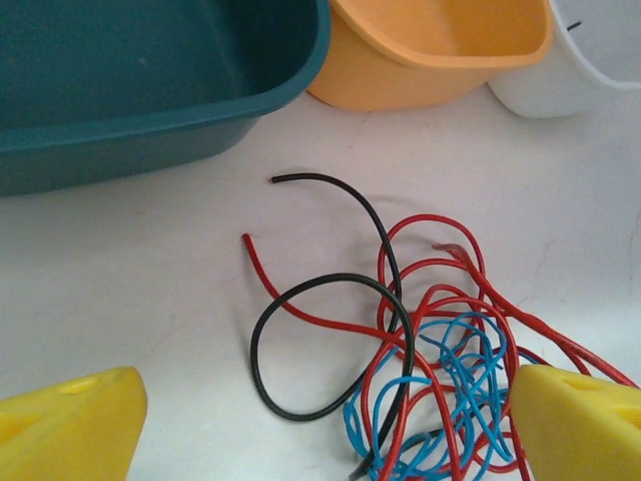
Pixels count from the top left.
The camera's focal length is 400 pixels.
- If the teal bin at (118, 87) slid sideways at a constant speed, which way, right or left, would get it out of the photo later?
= right
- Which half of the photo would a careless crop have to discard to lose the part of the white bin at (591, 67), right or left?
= right
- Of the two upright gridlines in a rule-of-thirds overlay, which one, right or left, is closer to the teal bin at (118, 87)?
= left
